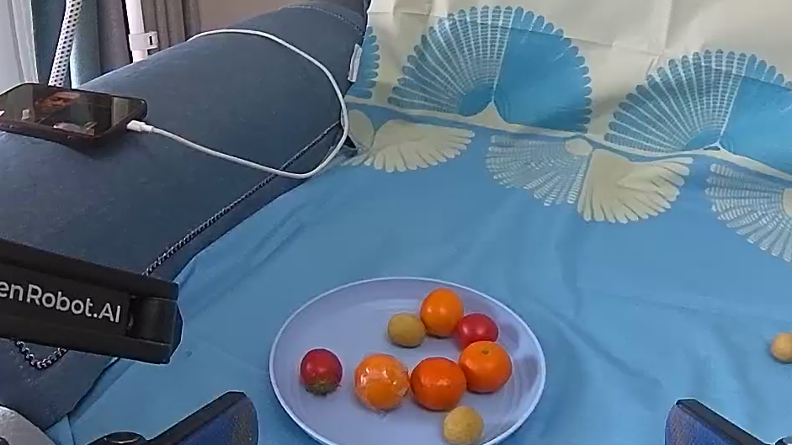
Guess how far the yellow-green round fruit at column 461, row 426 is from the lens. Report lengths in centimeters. About 39.6 cm from the camera.
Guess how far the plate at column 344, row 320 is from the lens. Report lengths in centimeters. About 49.4 cm from the camera.
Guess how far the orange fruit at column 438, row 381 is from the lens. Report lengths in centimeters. About 41.8 cm from the camera.
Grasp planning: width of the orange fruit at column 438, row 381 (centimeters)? Maybe 3.7 cm.
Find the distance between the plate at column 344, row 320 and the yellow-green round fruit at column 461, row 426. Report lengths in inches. Roughly 5.8 in.
